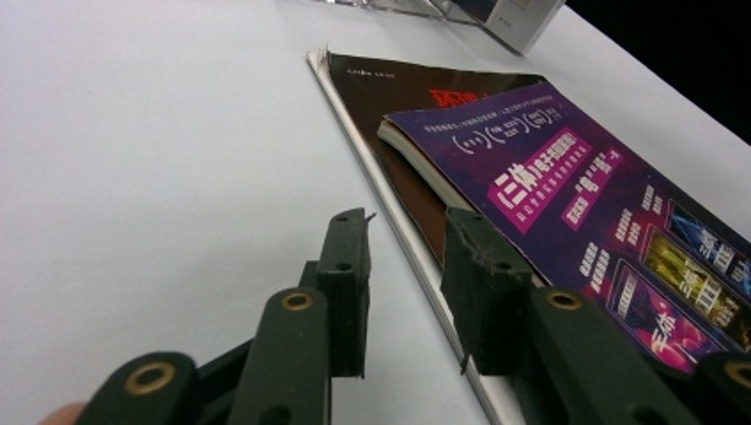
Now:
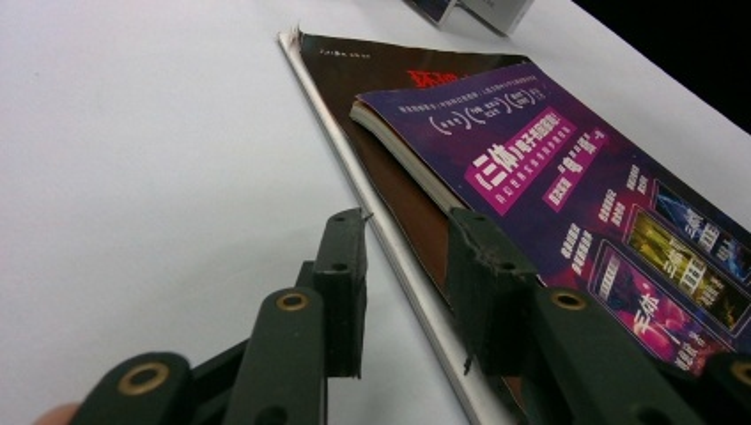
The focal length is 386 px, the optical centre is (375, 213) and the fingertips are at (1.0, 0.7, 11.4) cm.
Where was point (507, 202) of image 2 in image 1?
[527, 221]
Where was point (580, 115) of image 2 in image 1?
[595, 135]
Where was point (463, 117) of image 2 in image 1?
[484, 137]
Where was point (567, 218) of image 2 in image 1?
[585, 237]
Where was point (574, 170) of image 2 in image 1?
[591, 190]
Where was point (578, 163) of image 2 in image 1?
[594, 183]
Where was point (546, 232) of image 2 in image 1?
[565, 251]
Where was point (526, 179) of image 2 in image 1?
[546, 198]
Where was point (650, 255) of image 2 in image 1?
[666, 275]
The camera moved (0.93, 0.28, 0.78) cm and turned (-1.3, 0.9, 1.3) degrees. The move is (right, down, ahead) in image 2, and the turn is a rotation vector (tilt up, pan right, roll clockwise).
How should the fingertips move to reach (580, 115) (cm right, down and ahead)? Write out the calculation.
In image 1: (595, 135)
Lens distortion: small
Without the rotation = (595, 135) rotated by (1.3, -0.9, -1.3) degrees = (586, 122)
Parallax in y = 122 − 115 = 7 px, too small to triangulate
Depth ≈ 24.7 cm
Right of the camera = (x − centre x) × depth / focal length = (580 − 375) × 24.7 / 386 = 13.1 cm
Down from the camera = (y − centre y) × depth / focal length = (115 − 213) × 24.7 / 386 = -6.3 cm
From the fingertips = (right, down, depth) − fingertips = (13.1, -6.3, 24.7) − (1.0, 0.7, 11.4) = (12.1, -7.0, 13.3) cm
Between the fingers? no
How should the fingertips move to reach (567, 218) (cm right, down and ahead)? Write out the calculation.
In image 1: (585, 237)
Lens distortion: small, but the parallax is too slight for a reliable depth
Depth ≈ 17.8 cm
Right of the camera = (x − centre x) × depth / focal length = (567 − 375) × 17.8 / 386 = 8.9 cm
Down from the camera = (y − centre y) × depth / focal length = (218 − 213) × 17.8 / 386 = 0.2 cm
From the fingertips = (right, down, depth) − fingertips = (8.9, 0.2, 17.8) − (1.0, 0.7, 11.4) = (7.9, -0.5, 6.4) cm
Between the fingers? no
